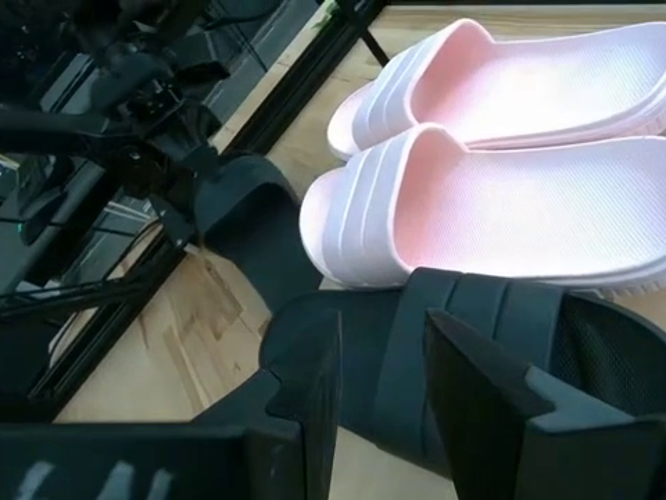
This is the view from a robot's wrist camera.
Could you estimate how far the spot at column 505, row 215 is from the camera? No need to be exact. 0.24 meters
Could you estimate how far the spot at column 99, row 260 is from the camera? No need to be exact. 0.80 meters
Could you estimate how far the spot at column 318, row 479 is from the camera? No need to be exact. 0.07 meters
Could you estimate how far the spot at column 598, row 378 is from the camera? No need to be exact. 0.18 meters
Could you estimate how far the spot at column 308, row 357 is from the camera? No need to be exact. 0.08 meters
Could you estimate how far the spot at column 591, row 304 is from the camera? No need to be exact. 0.19 meters
